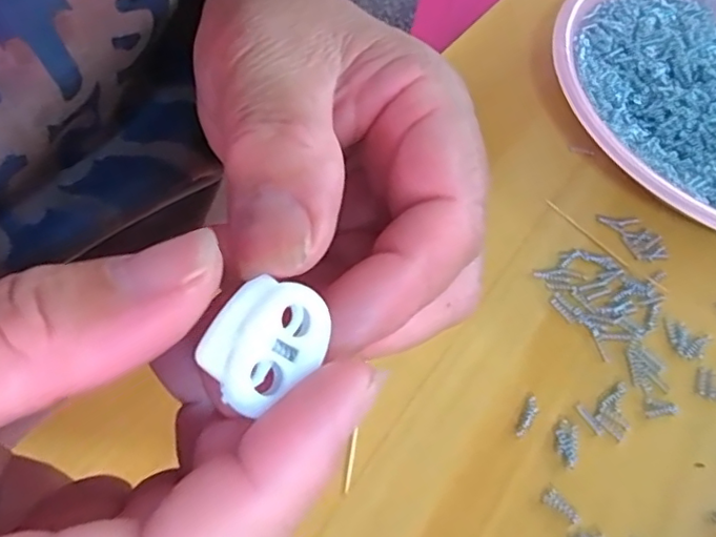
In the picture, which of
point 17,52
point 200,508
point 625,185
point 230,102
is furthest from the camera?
point 625,185

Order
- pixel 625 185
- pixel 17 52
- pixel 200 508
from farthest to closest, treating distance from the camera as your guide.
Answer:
pixel 625 185
pixel 17 52
pixel 200 508

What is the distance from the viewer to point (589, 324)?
0.232 m

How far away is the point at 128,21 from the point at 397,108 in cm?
8.8

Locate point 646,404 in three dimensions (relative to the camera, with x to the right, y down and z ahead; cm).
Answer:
(10.4, 4.7, 21.9)

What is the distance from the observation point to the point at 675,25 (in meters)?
0.286

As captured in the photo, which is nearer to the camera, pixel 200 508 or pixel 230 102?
pixel 200 508

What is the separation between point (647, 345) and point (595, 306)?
0.075ft

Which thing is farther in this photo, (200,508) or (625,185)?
(625,185)

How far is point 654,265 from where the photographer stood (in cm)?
24.7

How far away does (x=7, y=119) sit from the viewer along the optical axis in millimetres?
145

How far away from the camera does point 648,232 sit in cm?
25.2

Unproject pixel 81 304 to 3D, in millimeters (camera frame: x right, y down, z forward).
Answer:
(-41, 4, 90)

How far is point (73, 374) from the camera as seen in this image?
0.089 m

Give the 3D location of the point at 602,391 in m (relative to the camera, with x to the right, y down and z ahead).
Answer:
(0.089, 0.042, 0.220)

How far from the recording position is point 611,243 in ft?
0.823

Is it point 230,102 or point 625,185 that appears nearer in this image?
point 230,102

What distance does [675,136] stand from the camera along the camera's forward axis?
256mm

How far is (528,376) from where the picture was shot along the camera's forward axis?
0.731 ft

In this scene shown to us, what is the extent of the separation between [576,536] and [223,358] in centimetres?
15.3

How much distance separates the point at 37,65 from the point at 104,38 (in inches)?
0.82

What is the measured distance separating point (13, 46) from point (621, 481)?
0.731 feet

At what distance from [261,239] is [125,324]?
25 millimetres
